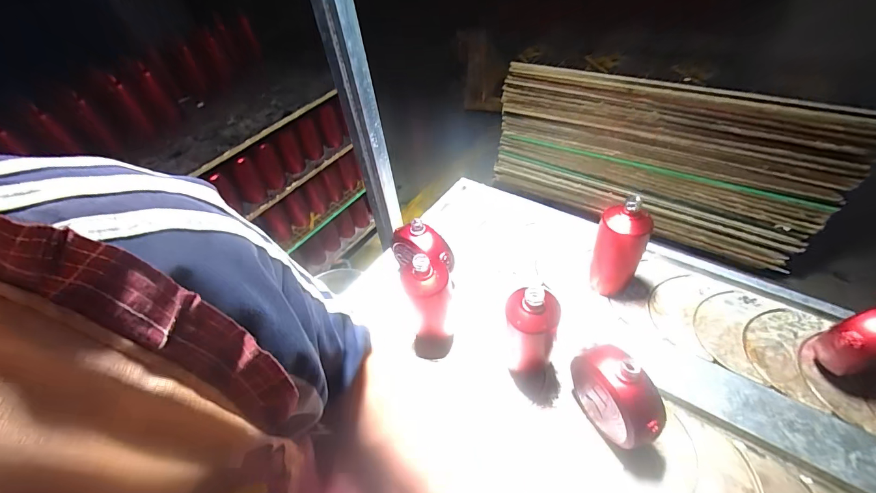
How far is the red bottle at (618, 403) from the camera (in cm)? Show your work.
Edges: (583, 349), (651, 443)
Physical size: about 16.5 cm
Apparent size = sqrt((651 - 583)^2 + (443 - 349)^2) = 116 px
Focal length: about 390 px
Depth = focal length * physical size / apparent size = 390 * 16.5 / 116 = 55.5 cm
